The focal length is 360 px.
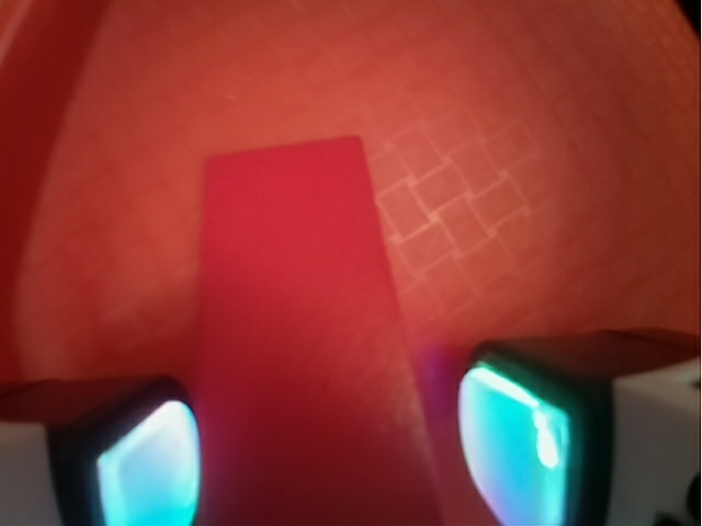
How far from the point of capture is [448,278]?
69 millimetres

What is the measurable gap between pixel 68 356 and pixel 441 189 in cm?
8.0

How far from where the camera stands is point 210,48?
0.072 metres

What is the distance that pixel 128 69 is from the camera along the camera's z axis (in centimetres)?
7.1

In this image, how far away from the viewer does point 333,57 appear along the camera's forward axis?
72mm

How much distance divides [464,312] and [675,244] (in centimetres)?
5.0

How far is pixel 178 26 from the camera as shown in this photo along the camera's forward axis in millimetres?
72

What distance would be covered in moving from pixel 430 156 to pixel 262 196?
1.33 inches

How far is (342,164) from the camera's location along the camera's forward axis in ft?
0.212

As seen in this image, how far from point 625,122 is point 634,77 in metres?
0.012

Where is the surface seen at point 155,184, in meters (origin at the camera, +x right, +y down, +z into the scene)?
(-0.035, -0.016, 0.069)

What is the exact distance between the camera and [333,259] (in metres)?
0.058

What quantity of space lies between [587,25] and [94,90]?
0.108 meters

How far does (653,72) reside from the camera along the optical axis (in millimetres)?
73

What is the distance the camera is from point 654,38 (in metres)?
0.074

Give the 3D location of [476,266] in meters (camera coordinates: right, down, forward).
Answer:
(0.028, 0.000, 0.070)

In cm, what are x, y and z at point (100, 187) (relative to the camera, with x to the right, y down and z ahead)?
(-4.6, -1.6, 6.9)
